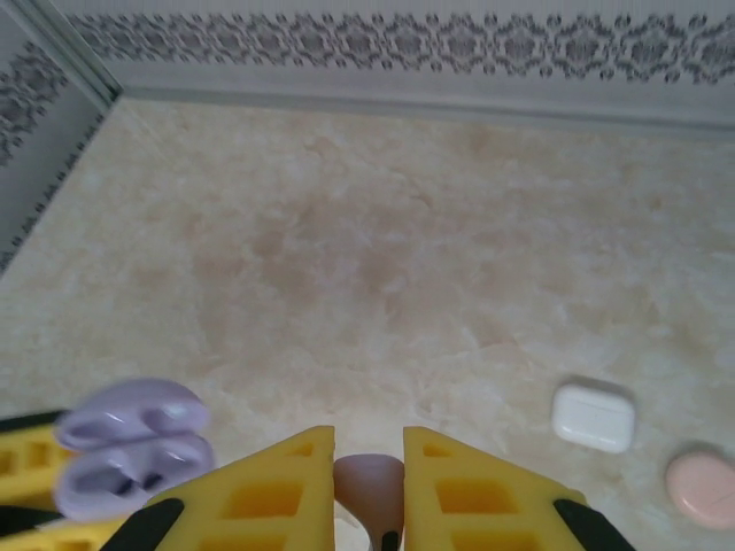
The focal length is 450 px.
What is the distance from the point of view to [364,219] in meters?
0.50

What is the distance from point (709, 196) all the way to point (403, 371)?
33.5cm

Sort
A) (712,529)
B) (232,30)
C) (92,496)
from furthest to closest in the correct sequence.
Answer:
(232,30) → (712,529) → (92,496)

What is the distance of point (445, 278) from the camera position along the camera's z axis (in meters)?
0.45

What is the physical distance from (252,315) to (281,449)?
40.8 centimetres

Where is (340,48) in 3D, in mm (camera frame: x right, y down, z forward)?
(-32, -276, 534)

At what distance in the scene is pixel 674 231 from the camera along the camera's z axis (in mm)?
418

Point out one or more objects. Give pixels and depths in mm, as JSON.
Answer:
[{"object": "purplish earbud", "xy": [369, 483], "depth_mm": 88}, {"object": "closed white case", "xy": [593, 416], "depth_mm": 348}, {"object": "pink case", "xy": [701, 484], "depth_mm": 315}]

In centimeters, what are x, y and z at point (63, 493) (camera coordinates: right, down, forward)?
(-9.8, 6.8, 14.3)

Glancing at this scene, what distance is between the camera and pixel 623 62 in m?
0.44

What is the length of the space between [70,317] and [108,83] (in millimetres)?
410

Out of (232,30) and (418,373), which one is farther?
(232,30)

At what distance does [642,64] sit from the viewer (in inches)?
17.35

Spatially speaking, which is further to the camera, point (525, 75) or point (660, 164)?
point (525, 75)

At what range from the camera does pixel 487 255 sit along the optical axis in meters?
0.45

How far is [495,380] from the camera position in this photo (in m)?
0.40

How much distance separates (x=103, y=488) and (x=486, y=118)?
507 millimetres

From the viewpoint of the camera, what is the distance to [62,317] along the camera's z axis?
20.75 inches
